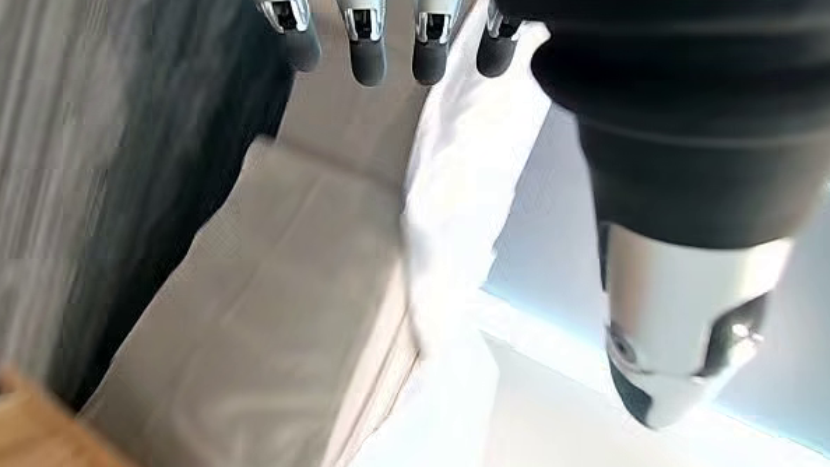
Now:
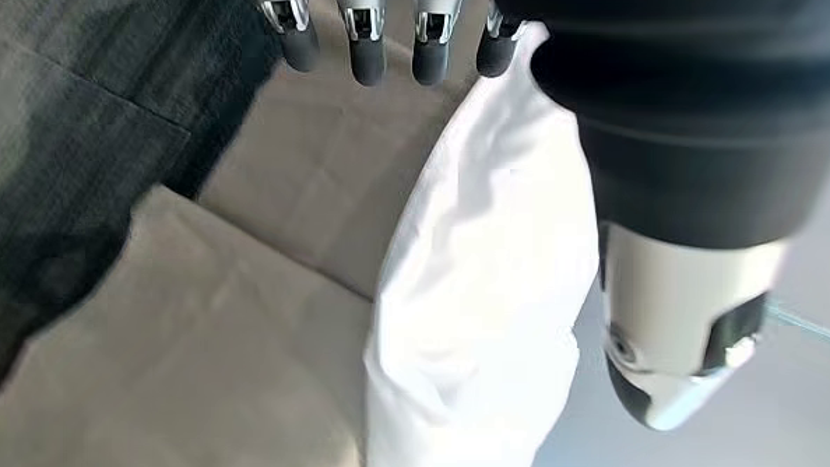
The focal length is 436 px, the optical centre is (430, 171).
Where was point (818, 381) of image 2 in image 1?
hidden
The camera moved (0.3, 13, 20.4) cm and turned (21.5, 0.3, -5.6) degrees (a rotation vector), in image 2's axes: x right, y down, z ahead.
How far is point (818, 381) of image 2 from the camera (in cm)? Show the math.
In image 1: hidden, so can't triangulate
Estimated depth ≈ 76.8 cm
